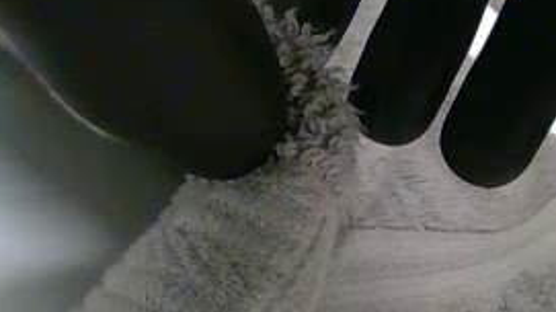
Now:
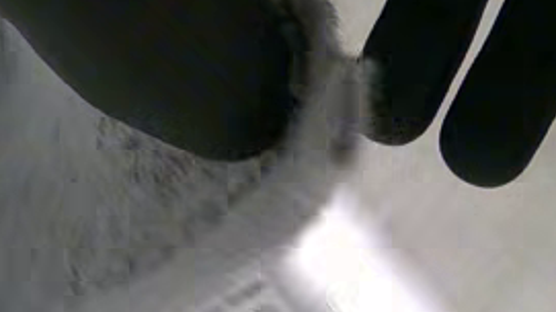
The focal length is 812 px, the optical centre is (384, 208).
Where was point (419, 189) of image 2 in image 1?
out of view
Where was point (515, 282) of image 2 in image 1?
out of view
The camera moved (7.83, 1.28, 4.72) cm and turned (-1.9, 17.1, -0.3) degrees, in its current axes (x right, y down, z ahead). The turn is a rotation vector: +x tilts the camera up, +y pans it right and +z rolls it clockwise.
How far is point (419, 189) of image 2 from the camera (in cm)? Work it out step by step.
In image 1: out of view, so can't triangulate
Estimated depth ≈ 58.1 cm
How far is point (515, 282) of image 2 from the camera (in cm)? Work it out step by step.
In image 1: out of view, so can't triangulate
Estimated depth ≈ 58.1 cm
